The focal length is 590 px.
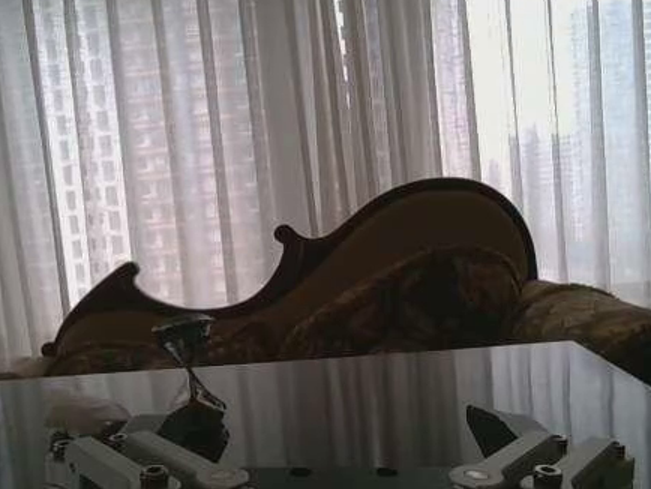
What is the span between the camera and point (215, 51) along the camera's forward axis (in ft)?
8.419

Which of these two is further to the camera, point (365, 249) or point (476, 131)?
point (476, 131)

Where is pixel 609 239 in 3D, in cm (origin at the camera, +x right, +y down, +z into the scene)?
(120.7, -2.0, 253.3)

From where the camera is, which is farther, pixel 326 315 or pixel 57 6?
pixel 57 6

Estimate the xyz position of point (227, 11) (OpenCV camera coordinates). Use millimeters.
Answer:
(-422, -1001, 2559)

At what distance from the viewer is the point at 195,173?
2.586 meters

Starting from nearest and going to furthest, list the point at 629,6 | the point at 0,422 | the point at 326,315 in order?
the point at 0,422 < the point at 326,315 < the point at 629,6

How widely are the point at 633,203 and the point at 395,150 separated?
1026 millimetres

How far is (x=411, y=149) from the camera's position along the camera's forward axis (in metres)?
2.575

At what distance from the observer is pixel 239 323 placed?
1.926 m

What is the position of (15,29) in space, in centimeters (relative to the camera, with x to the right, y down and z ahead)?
(-137.6, -95.7, 259.1)

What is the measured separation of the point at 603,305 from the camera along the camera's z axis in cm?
134.1

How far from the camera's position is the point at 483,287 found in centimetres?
166.3

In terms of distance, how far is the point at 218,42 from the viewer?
2.565 metres

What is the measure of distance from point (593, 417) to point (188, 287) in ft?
7.543

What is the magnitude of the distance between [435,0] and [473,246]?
4.366 ft

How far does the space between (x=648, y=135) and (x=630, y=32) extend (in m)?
0.433

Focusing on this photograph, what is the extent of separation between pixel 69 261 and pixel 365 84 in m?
1.533

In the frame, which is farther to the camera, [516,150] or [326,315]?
[516,150]

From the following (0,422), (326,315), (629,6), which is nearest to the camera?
(0,422)

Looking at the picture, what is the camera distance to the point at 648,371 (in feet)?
3.480

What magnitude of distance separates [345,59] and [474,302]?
1.365m

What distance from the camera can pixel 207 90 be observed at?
257.2 cm
